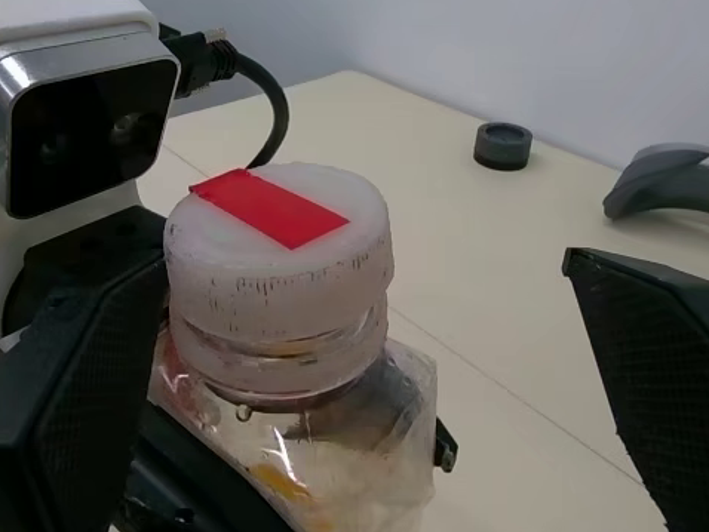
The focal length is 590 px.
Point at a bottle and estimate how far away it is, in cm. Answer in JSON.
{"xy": [279, 366], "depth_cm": 10.0}
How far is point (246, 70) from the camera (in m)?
0.184
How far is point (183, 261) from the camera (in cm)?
9.8
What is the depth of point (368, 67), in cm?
91.6
